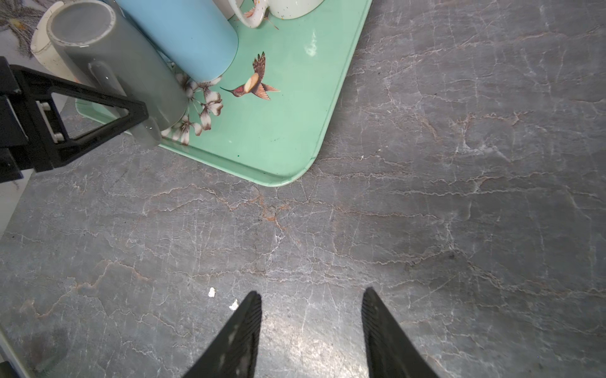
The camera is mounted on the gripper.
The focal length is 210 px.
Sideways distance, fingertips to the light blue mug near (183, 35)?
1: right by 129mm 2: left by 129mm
2
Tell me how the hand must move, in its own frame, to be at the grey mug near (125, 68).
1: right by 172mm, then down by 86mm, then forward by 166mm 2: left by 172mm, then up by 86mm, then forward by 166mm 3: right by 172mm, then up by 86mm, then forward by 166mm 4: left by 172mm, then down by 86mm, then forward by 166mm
2
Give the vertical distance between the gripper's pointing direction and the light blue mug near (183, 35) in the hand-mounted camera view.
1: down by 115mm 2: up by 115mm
2
